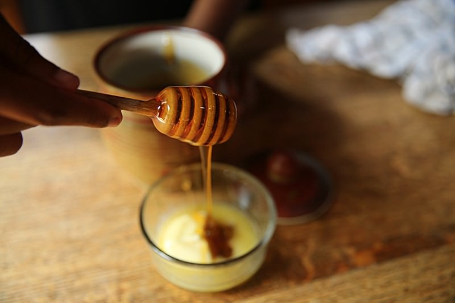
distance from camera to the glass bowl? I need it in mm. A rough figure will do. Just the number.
509
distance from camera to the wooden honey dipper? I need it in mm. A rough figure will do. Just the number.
396
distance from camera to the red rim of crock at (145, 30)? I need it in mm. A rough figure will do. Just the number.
519
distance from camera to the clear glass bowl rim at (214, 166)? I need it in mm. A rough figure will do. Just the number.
502
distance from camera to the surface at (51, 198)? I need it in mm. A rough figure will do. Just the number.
511
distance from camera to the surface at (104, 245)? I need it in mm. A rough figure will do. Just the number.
479
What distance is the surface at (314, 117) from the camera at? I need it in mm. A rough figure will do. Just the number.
591
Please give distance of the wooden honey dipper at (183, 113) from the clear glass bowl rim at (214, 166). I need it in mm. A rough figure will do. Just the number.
112
